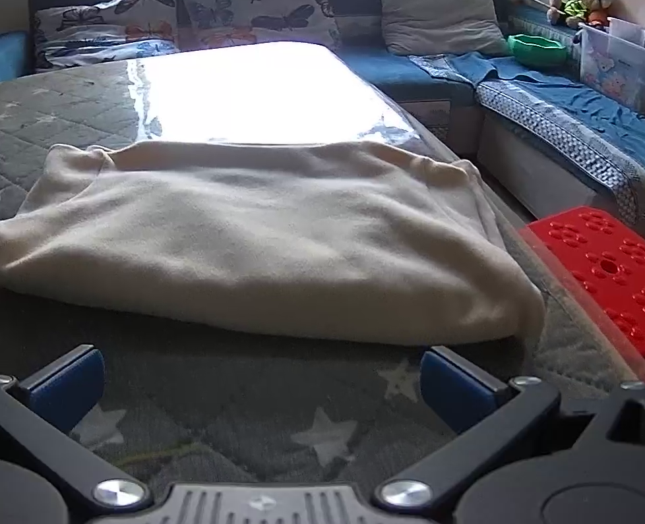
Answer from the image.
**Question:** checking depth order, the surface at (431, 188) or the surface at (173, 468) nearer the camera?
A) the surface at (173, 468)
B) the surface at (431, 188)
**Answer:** A)

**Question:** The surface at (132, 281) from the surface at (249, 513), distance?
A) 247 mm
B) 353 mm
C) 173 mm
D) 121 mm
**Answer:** C)

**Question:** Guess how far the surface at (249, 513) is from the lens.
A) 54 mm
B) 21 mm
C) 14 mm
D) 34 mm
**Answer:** A)

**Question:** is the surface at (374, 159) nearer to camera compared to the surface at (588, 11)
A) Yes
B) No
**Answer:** A)

